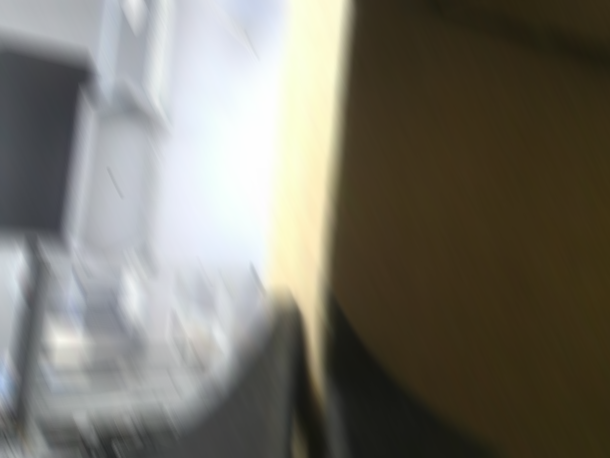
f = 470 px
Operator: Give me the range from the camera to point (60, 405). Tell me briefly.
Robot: I'd say 2.05 m.
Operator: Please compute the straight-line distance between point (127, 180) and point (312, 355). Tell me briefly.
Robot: Estimated: 5.17 m.
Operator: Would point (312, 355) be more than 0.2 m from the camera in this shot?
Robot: No
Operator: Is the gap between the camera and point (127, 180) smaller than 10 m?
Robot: Yes
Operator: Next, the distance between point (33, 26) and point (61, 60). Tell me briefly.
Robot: Around 0.37 m.
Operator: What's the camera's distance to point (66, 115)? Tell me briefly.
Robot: Roughly 4.54 m from the viewpoint.
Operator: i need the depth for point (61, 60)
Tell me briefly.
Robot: Approximately 4.59 m.
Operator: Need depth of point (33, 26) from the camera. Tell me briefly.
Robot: The depth is 4.50 m.
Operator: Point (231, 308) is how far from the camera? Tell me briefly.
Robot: About 2.65 m from the camera.
